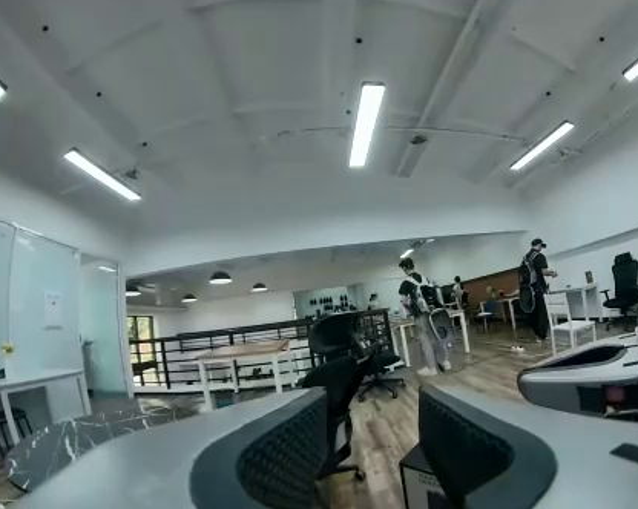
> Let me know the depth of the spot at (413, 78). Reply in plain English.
From the lens, the spot at (413, 78) is about 2.28 meters away.
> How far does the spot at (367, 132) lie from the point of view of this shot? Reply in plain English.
In camera coordinates, the spot at (367, 132) has a depth of 2.21 meters.
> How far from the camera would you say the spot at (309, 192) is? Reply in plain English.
Seen from the camera, the spot at (309, 192) lies at a depth of 3.97 meters.
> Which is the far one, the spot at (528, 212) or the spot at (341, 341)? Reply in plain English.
Between the spot at (341, 341) and the spot at (528, 212), the one that lies farther from the camera is the spot at (528, 212).
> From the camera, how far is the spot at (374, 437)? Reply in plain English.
From the viewpoint of this photo, the spot at (374, 437) is 1.46 meters away.
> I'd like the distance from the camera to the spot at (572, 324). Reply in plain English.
In camera coordinates, the spot at (572, 324) has a depth of 1.58 meters.
